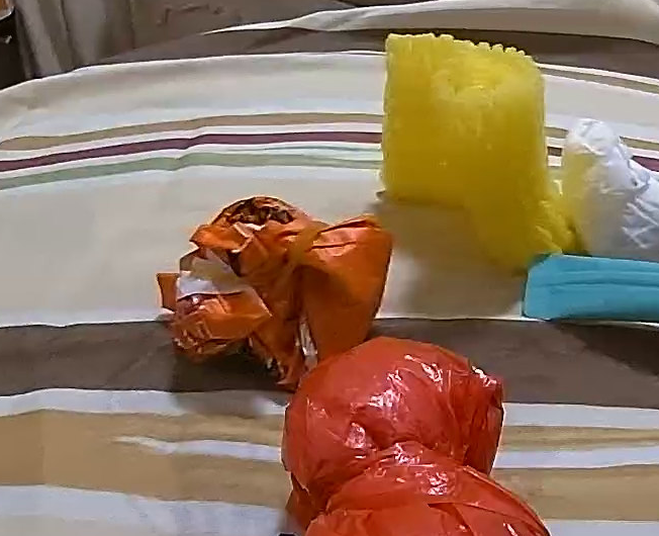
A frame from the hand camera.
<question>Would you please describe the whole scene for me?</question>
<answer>Several colourful items rest on a striped cloth in cream, brown, tan and other colours. There is a crumpled orange plastic bundle left of centre, a shiny red plastic bag at the bottom, and a textured yellow item towards the top right. A crumpled white item and a flat teal item sit at the right edge.</answer>
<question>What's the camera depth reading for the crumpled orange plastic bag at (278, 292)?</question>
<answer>Close to 157 mm.</answer>
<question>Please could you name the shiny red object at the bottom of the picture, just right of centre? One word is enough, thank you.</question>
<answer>Bag</answer>
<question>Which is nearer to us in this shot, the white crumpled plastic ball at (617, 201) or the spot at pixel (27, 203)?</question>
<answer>Looks like the white crumpled plastic ball at (617, 201).</answer>
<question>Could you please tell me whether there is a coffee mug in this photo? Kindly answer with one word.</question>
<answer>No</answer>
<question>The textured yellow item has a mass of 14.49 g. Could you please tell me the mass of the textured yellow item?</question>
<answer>The textured yellow item has a mass of 14.49 g.</answer>
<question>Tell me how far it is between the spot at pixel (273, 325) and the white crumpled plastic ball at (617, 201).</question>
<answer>I get 113 mm.</answer>
